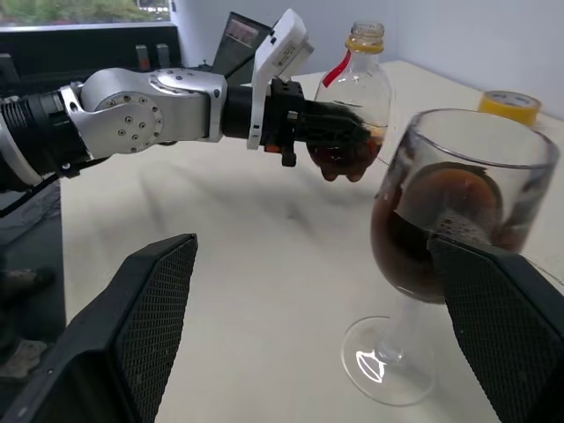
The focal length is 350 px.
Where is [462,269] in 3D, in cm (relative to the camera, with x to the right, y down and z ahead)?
(4.7, 1.5, 8.7)

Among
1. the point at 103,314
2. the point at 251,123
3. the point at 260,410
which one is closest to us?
the point at 103,314

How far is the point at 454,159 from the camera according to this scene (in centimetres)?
14.4

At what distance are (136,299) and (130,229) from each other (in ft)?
0.96

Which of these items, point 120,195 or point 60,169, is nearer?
point 60,169

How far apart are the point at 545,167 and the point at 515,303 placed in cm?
10.4

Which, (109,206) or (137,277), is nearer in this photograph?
(137,277)

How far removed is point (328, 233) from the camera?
33.9cm

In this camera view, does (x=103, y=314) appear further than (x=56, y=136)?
No

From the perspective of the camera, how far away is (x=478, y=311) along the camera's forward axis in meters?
0.08

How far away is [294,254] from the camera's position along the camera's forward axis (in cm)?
31.8

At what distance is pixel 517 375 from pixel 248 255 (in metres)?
0.26

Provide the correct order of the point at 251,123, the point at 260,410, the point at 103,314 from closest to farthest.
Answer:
the point at 103,314
the point at 260,410
the point at 251,123

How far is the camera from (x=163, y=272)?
0.08m

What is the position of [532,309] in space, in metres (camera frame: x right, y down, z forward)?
(0.047, 0.018, 0.063)

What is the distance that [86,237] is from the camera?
0.32 m

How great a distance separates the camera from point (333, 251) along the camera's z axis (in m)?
0.32

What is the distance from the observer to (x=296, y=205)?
0.37 metres

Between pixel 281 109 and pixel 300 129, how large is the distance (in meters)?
0.03

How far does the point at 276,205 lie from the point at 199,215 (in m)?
0.08

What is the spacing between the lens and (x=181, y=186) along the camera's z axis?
400mm

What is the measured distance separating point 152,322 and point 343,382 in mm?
192

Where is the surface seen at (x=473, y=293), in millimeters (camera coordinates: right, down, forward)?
(47, 20, 82)
